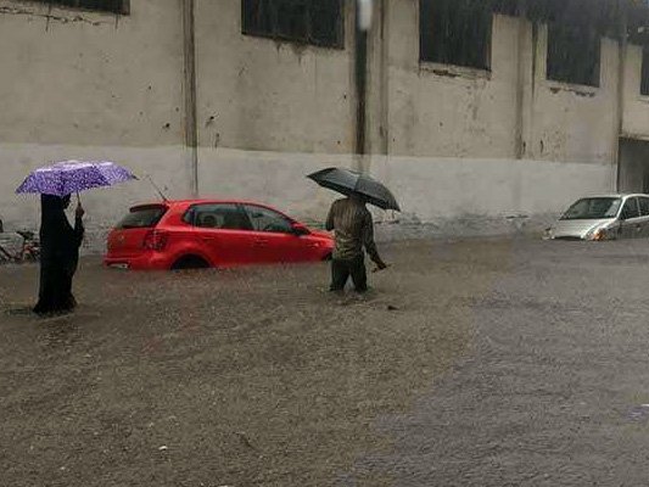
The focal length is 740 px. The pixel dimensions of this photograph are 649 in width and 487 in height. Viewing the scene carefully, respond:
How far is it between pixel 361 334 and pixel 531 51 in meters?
17.0

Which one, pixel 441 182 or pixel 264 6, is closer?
pixel 264 6

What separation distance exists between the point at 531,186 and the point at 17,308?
16949mm

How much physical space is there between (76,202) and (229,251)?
4350 millimetres

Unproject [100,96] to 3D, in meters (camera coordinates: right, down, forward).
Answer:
(-4.34, -2.84, 14.31)

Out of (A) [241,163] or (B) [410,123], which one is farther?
(B) [410,123]

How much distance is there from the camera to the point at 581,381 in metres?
5.64

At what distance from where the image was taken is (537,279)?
11.5m

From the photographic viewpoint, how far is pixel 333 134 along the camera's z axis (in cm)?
1776

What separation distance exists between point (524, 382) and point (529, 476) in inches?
72.8

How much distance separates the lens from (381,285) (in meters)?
10.7

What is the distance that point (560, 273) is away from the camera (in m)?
12.2

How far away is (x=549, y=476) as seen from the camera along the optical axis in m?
3.82

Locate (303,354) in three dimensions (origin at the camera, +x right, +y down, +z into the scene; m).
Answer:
(-0.18, 0.99, 6.53)

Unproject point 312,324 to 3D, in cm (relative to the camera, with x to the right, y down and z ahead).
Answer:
(-13, 86, 784)

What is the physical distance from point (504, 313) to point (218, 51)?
9713mm

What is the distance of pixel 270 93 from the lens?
16.6m

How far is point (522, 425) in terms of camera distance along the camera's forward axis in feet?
15.2

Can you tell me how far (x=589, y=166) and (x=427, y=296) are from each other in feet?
53.7

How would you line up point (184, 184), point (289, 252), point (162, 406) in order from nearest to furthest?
point (162, 406), point (289, 252), point (184, 184)

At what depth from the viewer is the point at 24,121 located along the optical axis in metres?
13.5

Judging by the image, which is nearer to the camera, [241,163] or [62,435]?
[62,435]

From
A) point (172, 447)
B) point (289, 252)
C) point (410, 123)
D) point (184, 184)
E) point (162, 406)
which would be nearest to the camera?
point (172, 447)
